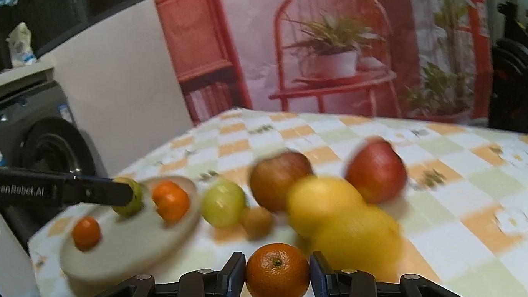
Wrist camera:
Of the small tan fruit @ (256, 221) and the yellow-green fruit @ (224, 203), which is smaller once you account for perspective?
the small tan fruit
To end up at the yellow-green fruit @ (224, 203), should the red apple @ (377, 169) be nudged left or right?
left
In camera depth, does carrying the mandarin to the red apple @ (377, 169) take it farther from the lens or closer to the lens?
farther
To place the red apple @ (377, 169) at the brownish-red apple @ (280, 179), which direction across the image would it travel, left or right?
left
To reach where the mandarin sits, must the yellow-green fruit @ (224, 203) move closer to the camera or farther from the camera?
closer
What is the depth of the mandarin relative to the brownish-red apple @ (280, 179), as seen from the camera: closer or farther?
closer
